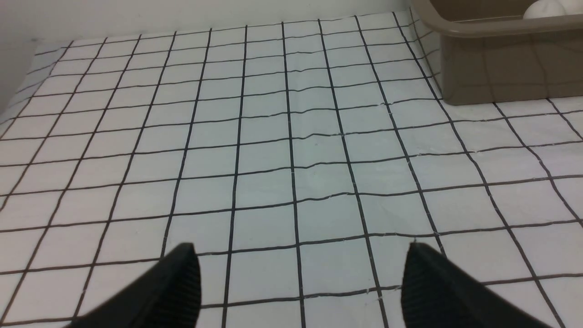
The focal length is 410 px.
> distance camera the pale wall at (181, 13)
(in cm)
55.4 cm.
> From the camera's point of view, is the checkered tablecloth at (292, 136) more than 80 cm away? Answer yes or no.
No.
> Quick one: the spot at pixel (8, 146) nearer the lens than the olive-grey box at (496, 69)? Answer yes or no.
No.
